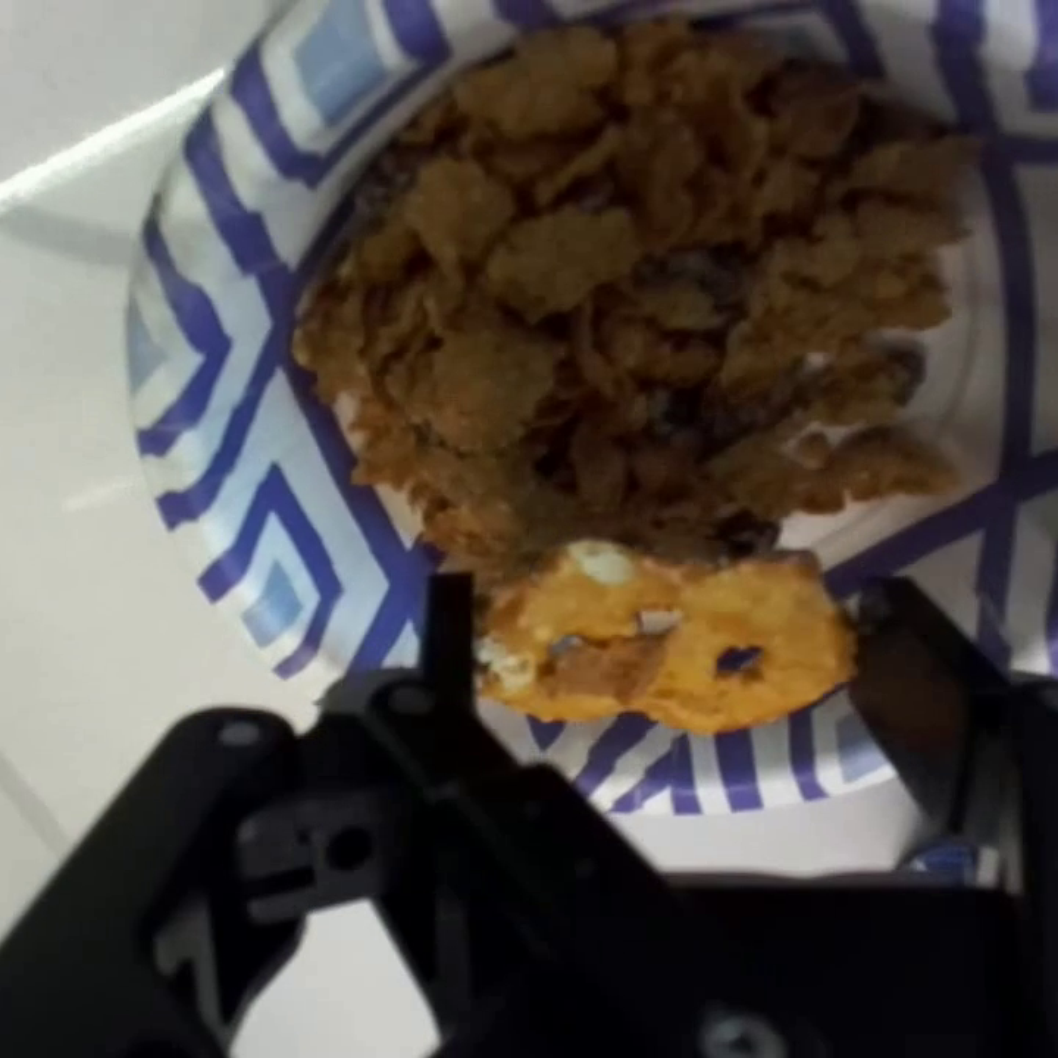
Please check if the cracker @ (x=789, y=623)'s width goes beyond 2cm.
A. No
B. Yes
B. Yes
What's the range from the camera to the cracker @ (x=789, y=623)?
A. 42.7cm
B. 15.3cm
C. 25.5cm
B. 15.3cm
